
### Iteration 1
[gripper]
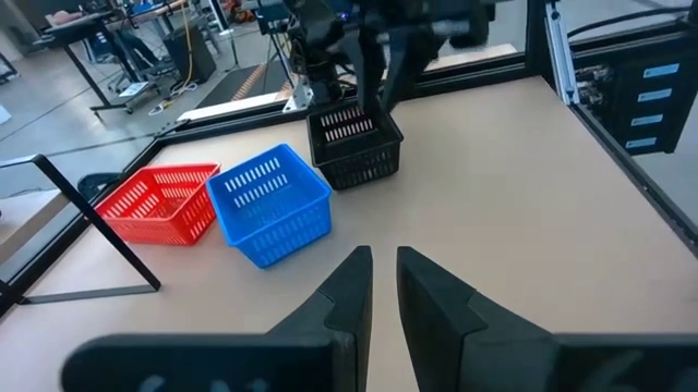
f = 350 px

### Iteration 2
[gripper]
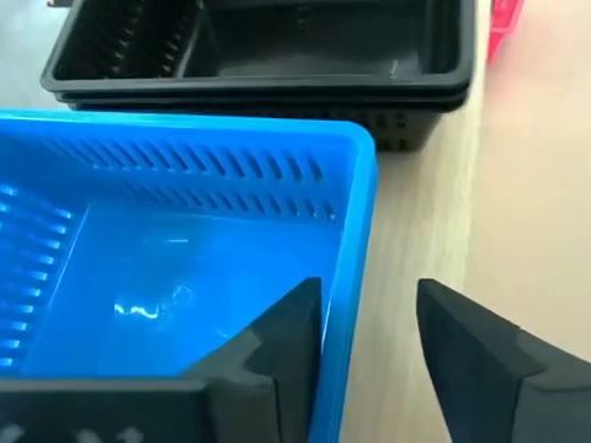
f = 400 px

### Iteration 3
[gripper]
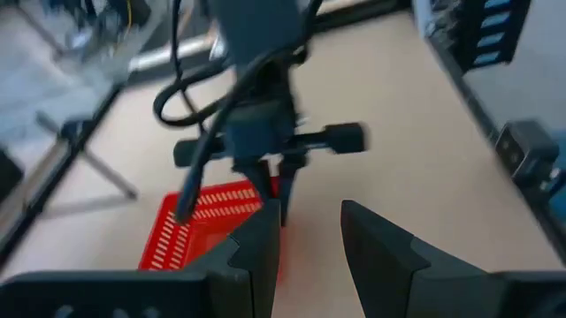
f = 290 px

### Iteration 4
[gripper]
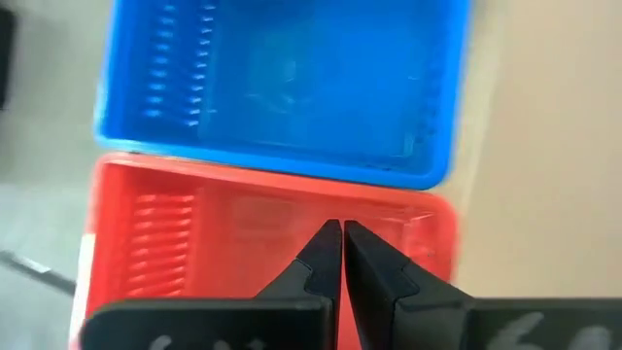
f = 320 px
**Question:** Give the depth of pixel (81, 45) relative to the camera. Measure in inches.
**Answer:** About 66 in from the camera.

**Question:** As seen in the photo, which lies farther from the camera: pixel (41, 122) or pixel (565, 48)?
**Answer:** I'd go with pixel (41, 122).

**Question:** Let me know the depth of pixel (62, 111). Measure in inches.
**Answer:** 67 in.

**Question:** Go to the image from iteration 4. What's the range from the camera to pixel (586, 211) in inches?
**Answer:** About 10 in from the camera.

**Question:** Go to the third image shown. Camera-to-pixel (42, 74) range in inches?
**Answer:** That's 136 in.

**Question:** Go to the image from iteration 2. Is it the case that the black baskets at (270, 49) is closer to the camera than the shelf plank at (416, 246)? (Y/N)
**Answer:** N.

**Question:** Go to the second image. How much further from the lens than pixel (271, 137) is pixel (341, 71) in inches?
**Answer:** Pixel (341, 71) is 4 in farther back.

